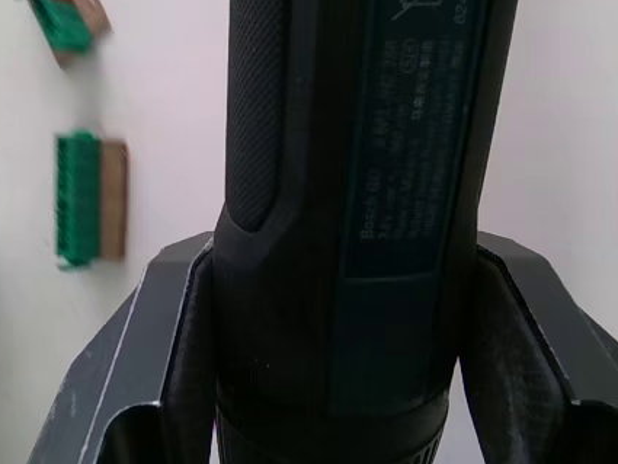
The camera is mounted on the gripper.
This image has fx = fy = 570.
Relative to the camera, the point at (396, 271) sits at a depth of 6.9cm.
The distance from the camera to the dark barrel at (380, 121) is 6.1cm.
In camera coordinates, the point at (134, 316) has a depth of 6.9cm.
